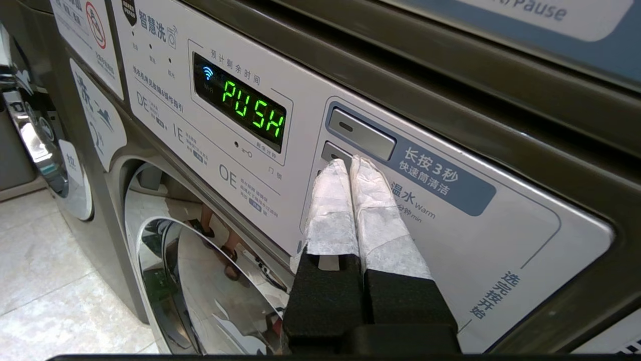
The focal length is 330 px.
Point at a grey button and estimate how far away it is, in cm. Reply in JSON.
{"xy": [368, 137], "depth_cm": 12.3}
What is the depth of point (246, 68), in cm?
15.0
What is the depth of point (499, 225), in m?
0.111
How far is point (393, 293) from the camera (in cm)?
7.6
